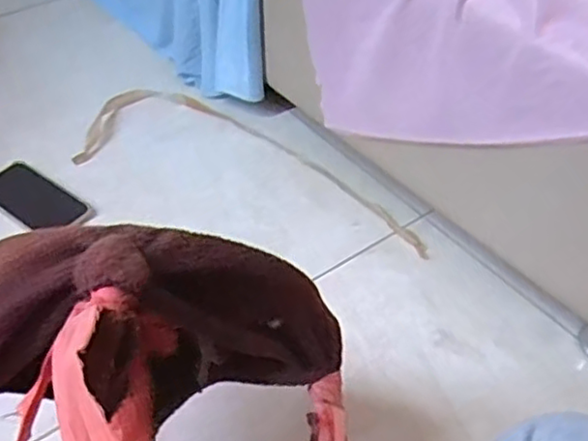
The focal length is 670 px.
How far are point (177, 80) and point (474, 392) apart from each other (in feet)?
2.10

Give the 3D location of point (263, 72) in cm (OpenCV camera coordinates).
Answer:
(-4.3, -20.7, 93.1)

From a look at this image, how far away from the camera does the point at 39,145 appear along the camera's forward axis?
2.998ft

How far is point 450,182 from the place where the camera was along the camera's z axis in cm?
72.4

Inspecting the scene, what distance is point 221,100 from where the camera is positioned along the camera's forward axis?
3.261 ft

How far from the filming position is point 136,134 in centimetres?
93.3

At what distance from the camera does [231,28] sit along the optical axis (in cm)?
90.9

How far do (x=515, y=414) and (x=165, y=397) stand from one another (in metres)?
0.35

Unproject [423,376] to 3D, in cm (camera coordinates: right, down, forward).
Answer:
(13.1, 15.9, 69.0)

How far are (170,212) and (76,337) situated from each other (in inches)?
21.94

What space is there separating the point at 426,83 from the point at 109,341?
0.48 m

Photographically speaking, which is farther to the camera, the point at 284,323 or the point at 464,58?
the point at 464,58

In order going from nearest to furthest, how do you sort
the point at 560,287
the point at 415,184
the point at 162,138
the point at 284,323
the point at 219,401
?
the point at 284,323 → the point at 219,401 → the point at 560,287 → the point at 415,184 → the point at 162,138

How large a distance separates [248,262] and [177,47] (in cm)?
72.5

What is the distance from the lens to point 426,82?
68.6 centimetres

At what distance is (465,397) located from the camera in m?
0.68

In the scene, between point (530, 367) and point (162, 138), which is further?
point (162, 138)

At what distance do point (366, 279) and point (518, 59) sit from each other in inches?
11.54

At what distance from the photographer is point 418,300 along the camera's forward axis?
2.520 ft

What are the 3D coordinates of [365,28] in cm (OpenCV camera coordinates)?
(7.4, -20.2, 70.9)

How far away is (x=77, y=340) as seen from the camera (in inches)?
11.47

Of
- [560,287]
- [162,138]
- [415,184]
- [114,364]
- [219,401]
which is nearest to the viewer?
[114,364]

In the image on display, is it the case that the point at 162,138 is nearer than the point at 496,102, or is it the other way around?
the point at 496,102
